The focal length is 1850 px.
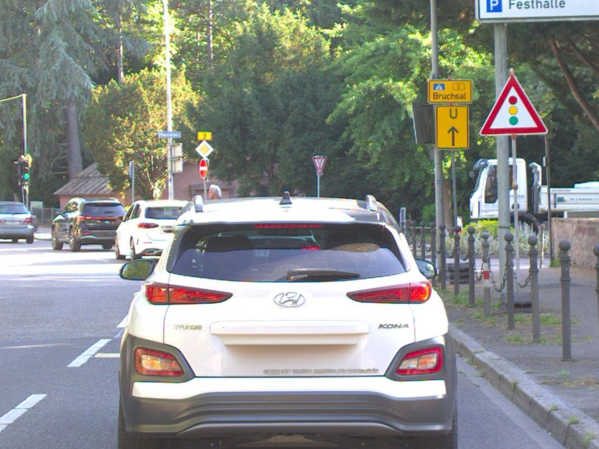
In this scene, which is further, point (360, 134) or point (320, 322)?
point (360, 134)

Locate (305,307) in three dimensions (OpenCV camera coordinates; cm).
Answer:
(3, 42, 932)

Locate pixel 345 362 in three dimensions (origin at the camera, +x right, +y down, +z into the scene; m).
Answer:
(0.23, 0.69, 9.28)

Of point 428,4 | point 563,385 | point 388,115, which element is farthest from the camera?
point 388,115

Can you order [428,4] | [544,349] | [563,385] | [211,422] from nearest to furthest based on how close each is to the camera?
[211,422] → [563,385] → [544,349] → [428,4]

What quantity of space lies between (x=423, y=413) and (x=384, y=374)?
0.28 metres

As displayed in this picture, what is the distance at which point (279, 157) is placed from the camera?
71.4 meters

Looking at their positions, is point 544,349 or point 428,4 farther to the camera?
point 428,4

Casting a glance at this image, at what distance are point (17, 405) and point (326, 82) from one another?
2181 inches

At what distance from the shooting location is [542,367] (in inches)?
624

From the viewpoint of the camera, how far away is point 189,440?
30.4ft

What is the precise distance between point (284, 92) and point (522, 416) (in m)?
57.5

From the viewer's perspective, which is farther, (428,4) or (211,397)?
(428,4)

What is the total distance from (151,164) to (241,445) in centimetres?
6878

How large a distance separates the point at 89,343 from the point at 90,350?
2.61ft

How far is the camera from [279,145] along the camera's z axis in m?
69.5

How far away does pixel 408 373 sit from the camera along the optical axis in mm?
9366

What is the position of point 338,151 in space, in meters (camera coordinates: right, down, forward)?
(1.45, -2.72, 69.01)

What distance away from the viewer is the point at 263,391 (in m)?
9.25

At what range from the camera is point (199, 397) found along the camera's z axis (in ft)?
30.4

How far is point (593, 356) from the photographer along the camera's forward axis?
16.7 metres

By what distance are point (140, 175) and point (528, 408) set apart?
64.3 meters

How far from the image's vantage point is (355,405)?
9.25m
